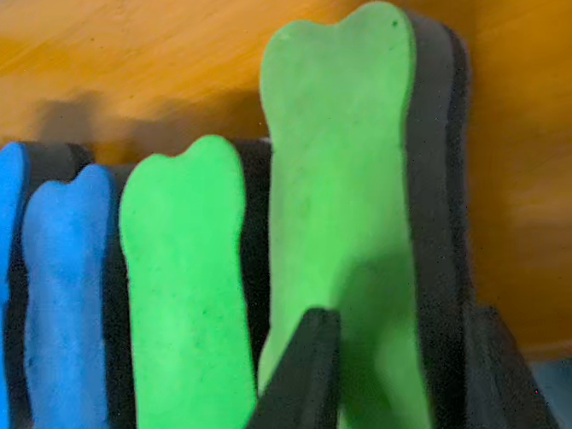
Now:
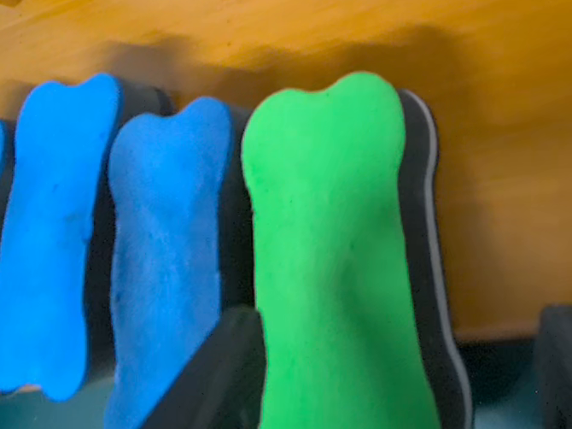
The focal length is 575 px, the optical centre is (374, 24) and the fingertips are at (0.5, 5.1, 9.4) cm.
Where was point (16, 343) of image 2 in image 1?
out of view
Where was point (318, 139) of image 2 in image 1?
[177, 205]
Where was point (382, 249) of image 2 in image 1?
[229, 317]
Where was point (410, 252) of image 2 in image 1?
[251, 319]
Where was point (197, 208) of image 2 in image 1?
[87, 276]
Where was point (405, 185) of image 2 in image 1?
[247, 249]
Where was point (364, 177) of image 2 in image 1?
[213, 242]
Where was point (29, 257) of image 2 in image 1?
out of view
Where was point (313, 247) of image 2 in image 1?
[175, 314]
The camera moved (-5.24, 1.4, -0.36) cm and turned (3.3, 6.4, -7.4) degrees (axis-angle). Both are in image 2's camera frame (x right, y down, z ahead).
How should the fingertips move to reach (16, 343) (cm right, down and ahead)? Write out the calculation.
Same point in image 1: out of view, so can't triangulate
Estimated depth ≈ 13.3 cm
Right of the camera ≈ -8.3 cm
Down from the camera ≈ 6.9 cm
From the fingertips = (right, down, depth) - fingertips = (-8.3, 6.9, 13.3) - (0.5, 5.1, 9.4) = (-8.8, 1.8, 3.9) cm
Is that point where the fingertips would close? no
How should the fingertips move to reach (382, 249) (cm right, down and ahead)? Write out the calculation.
Same point in image 1: (229, 317)
Lens distortion: small
Without the rotation = (229, 317) rotated by (-3.3, -6.4, 7.4) degrees = (111, 346)
Shift in x = 111 - 382 = -271 px
Pixels from centre = 111 - 374 = -263 px
Depth = (focal length × move right - pixels from centre × move ahead) / shift = (575 × (-5.24) - (-263) × (-0.36)) / (-271) = (-3013 - 94.68) / (-271) = -3107.68 / (-271) = 11.5 cm
Right of the camera ≈ 0.2 cm
Down from the camera ≈ 4.2 cm
From the fingertips = (right, down, depth) - fingertips = (0.2, 4.2, 11.5) - (0.5, 5.1, 9.4) = (-0.3, -0.9, 2.1) cm
Is that point where the fingertips would close? no
